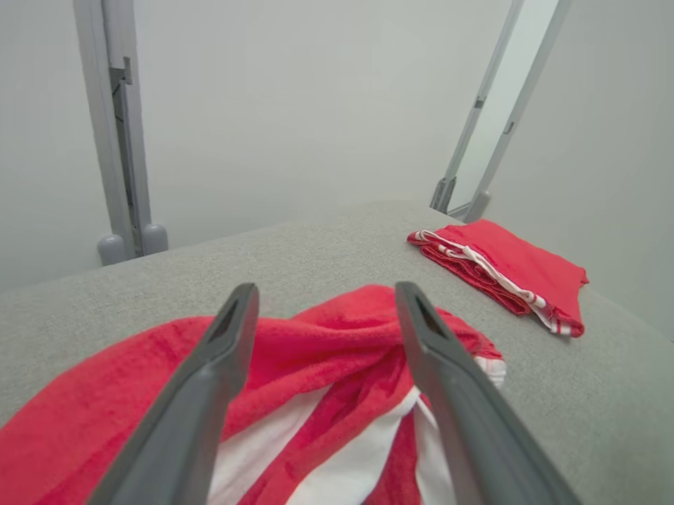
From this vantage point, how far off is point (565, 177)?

94.9 centimeters

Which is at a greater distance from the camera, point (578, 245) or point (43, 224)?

Point (578, 245)

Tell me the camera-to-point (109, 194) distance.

53.5 centimeters

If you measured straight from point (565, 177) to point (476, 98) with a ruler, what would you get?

35.1 centimeters

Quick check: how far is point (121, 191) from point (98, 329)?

36.6 centimeters

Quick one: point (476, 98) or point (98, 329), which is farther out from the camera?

Point (476, 98)

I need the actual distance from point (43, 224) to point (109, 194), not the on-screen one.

9.8 centimeters

